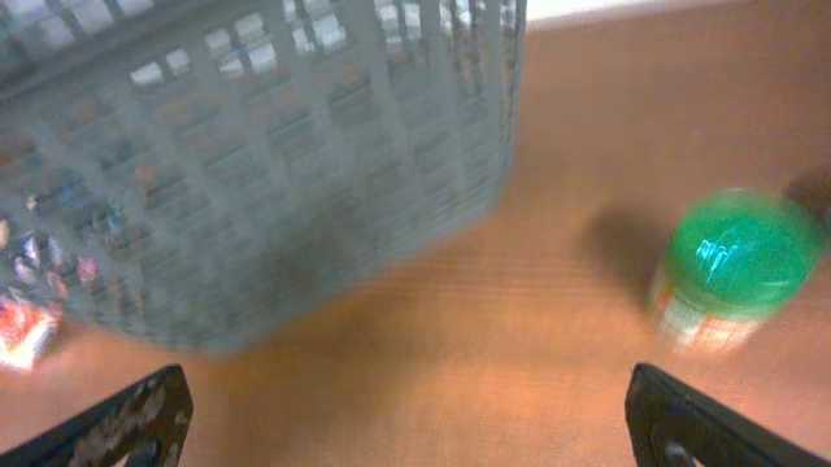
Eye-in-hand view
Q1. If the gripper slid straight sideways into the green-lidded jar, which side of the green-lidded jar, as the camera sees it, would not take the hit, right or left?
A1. right

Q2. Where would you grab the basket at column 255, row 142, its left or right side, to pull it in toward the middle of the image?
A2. right

